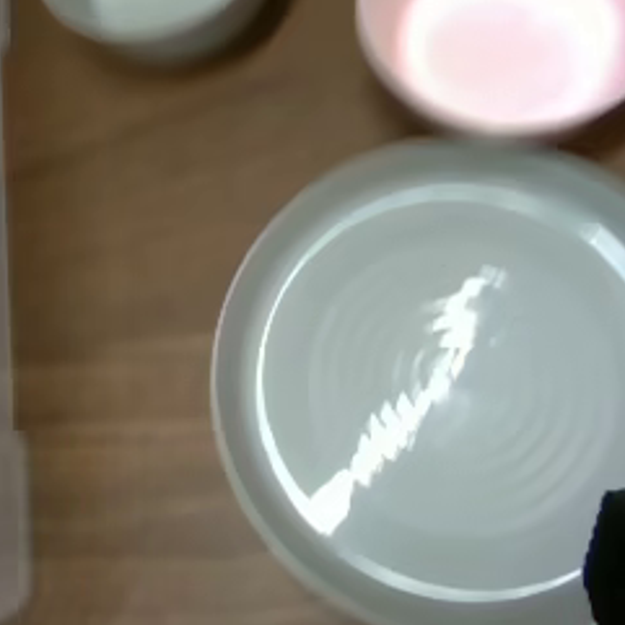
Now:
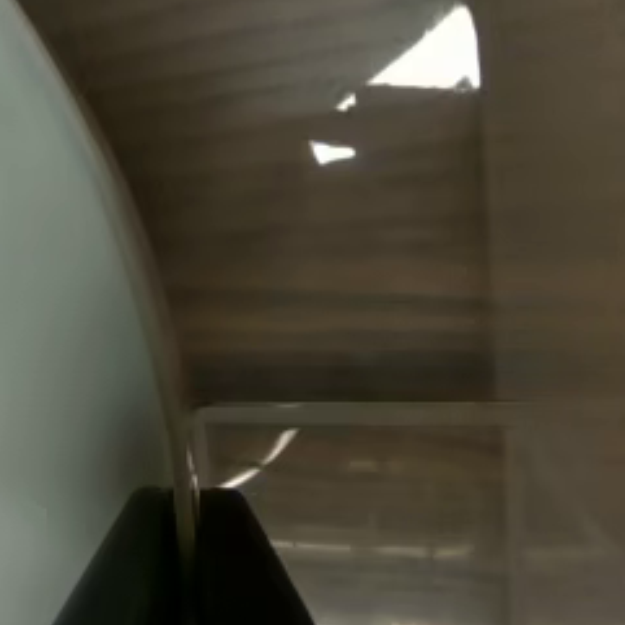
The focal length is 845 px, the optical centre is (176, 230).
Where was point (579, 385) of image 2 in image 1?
[55, 424]
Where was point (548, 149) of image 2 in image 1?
[41, 314]
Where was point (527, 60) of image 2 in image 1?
[32, 277]
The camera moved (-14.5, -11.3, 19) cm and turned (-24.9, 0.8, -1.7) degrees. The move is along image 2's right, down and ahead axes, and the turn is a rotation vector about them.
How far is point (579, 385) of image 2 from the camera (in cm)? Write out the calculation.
Match in image 1: (55, 424)
Lens distortion: small
Corrected for the turn = (55, 424) rotated by (24.9, -0.8, 1.7) degrees = (43, 47)
Parallax in x = 43 - 579 = -536 px
Pixels from centre = 43 - 176 = -133 px
Depth = (focal length × move right - pixels from centre × move ahead) / parallax = (845 × (-14.5) - (-133) × 19) / (-536) = (-12252.5 - (-2527)) / (-536) = -9725.5 / (-536) = 18.1 cm
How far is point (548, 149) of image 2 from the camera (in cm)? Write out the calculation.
Match in image 1: (41, 314)
Lens distortion: small
Corrected for the turn = (41, 314) rotated by (24.9, -0.8, 1.7) degrees = (24, -69)
Parallax in x = 24 - 548 = -524 px
Pixels from centre = 24 - 176 = -152 px
Depth = (focal length × move right - pixels from centre × move ahead) / parallax = (845 × (-14.5) - (-152) × 19) / (-524) = (-12252.5 - (-2888)) / (-524) = -9364.5 / (-524) = 17.9 cm
